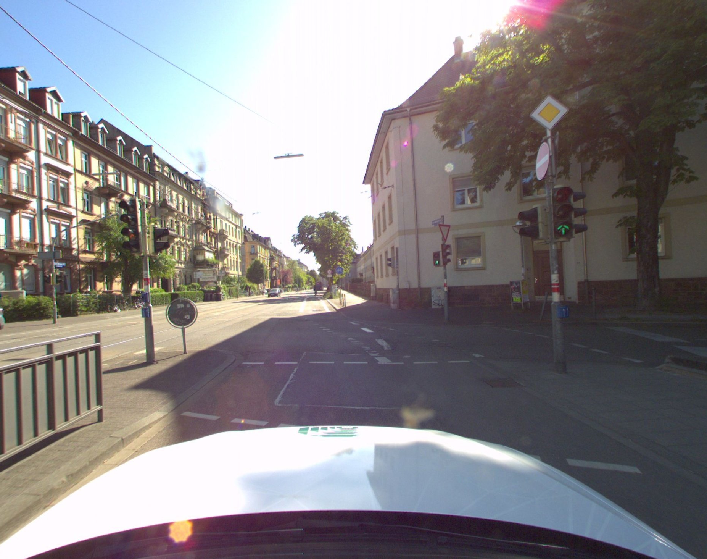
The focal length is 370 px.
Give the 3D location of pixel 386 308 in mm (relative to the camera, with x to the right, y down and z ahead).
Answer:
(1771, 1641, 21266)

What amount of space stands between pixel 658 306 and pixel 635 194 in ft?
12.2

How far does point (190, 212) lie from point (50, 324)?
4027 centimetres

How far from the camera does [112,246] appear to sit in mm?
30880

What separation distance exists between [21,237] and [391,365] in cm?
3106

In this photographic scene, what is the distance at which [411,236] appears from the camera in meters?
19.9

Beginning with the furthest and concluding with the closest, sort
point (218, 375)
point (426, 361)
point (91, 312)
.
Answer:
point (91, 312)
point (426, 361)
point (218, 375)

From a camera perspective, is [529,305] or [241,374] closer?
[241,374]

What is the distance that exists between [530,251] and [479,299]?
3.23 metres

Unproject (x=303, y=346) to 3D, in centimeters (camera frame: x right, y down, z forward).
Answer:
(-132, 168, 936)

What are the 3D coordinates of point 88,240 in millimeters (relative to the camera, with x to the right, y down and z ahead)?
(-24928, -3625, 32788)

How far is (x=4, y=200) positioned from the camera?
23033 millimetres

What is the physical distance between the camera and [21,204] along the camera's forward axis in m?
24.3

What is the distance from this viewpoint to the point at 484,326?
515 inches

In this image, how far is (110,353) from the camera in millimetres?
8987

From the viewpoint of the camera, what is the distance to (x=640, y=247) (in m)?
13.3

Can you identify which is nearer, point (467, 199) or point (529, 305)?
point (529, 305)

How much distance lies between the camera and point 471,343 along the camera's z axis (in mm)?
9378

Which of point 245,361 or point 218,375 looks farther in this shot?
point 245,361

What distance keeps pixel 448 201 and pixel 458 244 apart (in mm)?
2203

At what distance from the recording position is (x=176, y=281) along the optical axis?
168 feet

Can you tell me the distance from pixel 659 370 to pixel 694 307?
10.4 m

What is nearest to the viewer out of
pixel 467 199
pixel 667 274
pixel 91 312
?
pixel 667 274
